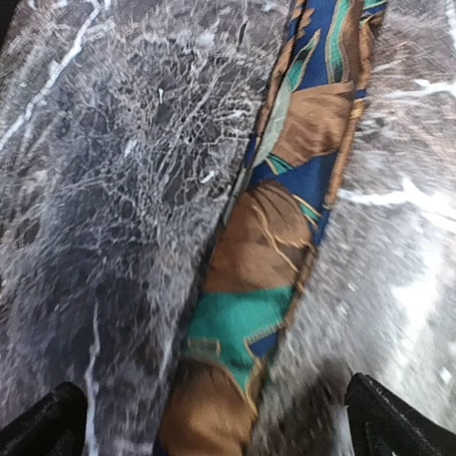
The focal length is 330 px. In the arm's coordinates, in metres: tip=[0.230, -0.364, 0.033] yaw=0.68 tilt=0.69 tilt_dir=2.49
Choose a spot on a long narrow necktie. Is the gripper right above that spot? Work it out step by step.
Long narrow necktie: pixel (265, 254)
Spot straight below the gripper: (217, 401)
Offset right in the picture ≈ 0.016 m
Offset up in the picture ≈ 0.047 m
Picture right, in the arm's axes = (cos(yaw), sin(yaw)) = (cos(0.68), sin(0.68)) = (0.778, 0.629)
Picture up, in the arm's axes = (-sin(yaw), cos(yaw)) = (-0.629, 0.778)
Move = offset right × picture right + offset up × picture up = 0.016 × (0.778, 0.629) + 0.047 × (-0.629, 0.778) = (-0.017, 0.047) m
Goal = tip + move = (0.230, -0.364) + (-0.017, 0.047) = (0.213, -0.317) m
Distance to move = √((-0.017)² + 0.047²) = 0.050 m
Lined up (within 0.02 m)? 0.050 ≥ 0.02, so no
